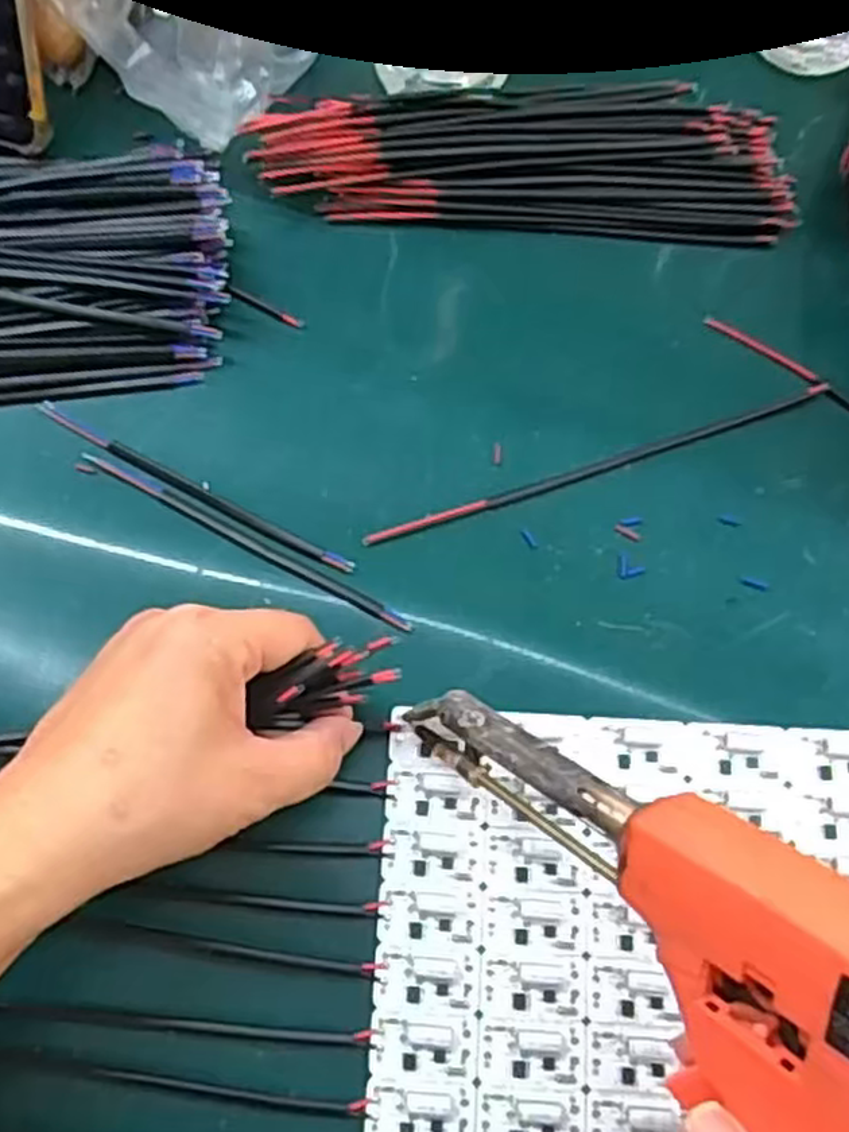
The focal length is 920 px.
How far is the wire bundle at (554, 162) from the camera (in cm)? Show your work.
Edges: (245, 132), (782, 169)
Physical span ≈ 23.1 cm
Apparent span = √((782 − 245)² + (169 − 132)²) = 538 px
Distance from the camera = focal length × physical span / apparent span = 920 × 23.1 / 538 = 39.5 cm
